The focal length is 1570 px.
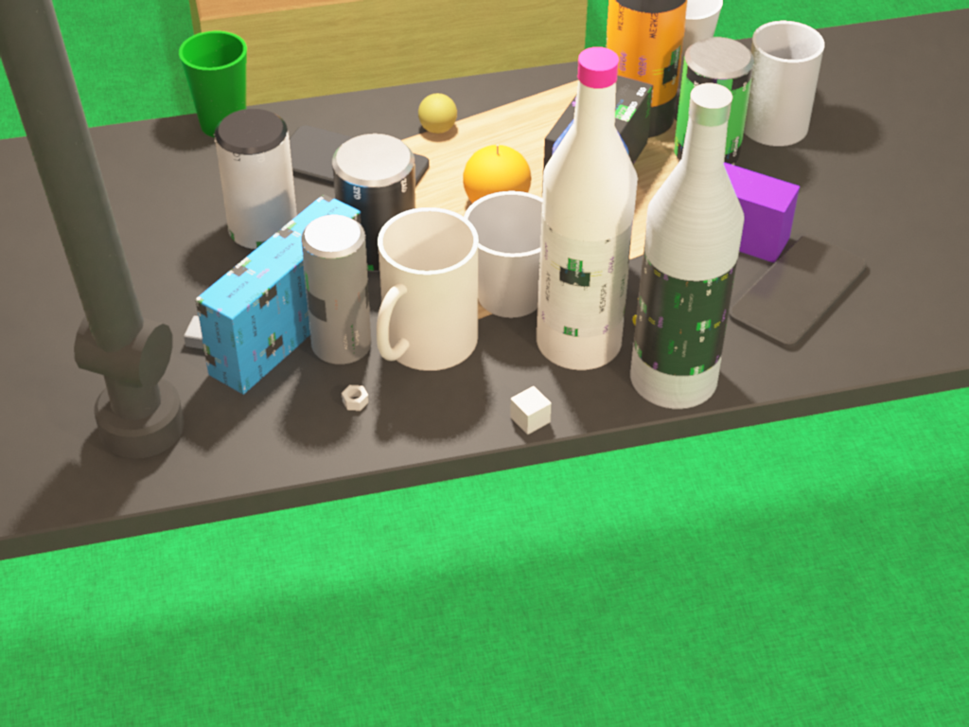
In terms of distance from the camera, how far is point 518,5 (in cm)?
280.6

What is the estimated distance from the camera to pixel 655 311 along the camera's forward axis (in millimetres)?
1287

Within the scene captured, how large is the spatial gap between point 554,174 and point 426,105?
14.53 inches

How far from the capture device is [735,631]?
7.566 feet

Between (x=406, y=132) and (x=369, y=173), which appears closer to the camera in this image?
(x=369, y=173)

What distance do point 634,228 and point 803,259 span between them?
164 millimetres

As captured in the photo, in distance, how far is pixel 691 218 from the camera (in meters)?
1.21

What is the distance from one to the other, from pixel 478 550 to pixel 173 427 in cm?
115.1

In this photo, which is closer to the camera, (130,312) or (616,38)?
(130,312)

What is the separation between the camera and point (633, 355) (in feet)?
4.46

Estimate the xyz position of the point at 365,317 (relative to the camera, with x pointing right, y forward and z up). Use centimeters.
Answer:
(-10.3, 136.3, 4.0)

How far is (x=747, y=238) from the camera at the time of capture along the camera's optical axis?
148.0 centimetres

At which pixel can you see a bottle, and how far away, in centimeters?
(689, 265), 123.6 centimeters

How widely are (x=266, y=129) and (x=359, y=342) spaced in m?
0.22

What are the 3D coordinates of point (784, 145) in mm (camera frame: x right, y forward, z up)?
(306, 1609, 223)

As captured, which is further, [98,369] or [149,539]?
[149,539]

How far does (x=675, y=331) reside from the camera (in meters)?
1.29

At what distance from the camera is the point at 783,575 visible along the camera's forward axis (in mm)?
2378
